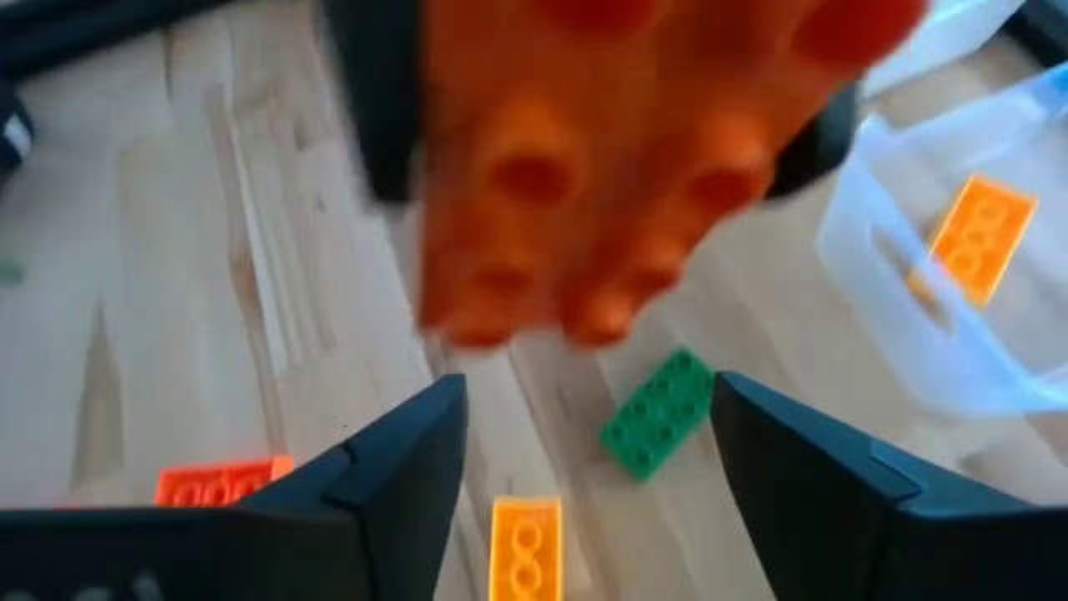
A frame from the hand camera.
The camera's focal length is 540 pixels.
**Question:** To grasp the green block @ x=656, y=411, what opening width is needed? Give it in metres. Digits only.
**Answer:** 0.033

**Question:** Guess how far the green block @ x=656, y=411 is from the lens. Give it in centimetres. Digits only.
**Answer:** 26.1

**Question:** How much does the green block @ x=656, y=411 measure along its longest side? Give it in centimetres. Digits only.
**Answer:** 6.5

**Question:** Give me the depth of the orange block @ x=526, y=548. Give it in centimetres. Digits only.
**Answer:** 24.4

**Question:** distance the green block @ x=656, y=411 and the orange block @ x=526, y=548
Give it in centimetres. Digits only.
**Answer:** 8.8

